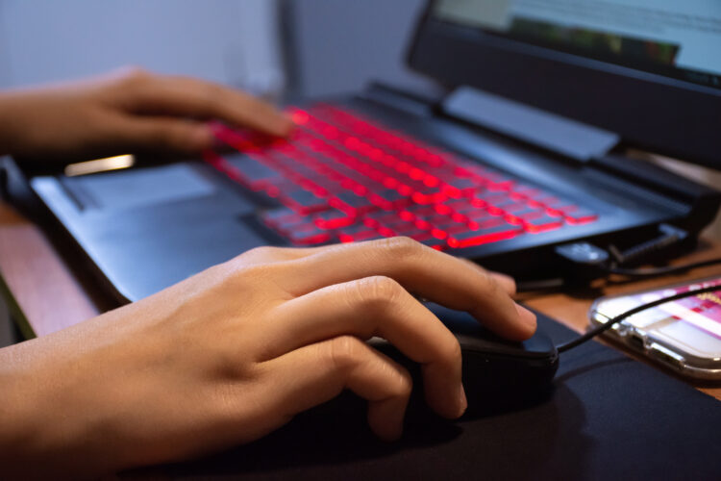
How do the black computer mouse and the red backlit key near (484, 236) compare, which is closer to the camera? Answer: black computer mouse
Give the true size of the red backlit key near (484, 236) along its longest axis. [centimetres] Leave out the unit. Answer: 3.4
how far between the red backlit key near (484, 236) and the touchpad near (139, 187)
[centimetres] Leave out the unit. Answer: 20.3
